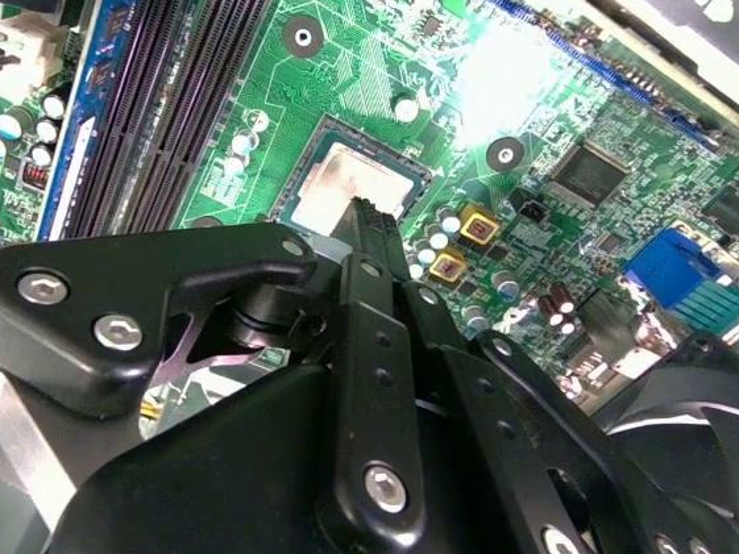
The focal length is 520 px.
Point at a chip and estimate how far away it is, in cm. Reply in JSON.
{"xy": [586, 178], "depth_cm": 17.5}
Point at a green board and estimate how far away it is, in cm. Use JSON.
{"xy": [488, 79], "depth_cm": 16.0}
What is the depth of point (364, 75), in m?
0.160
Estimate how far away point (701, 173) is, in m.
0.174
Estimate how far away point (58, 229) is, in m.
0.171
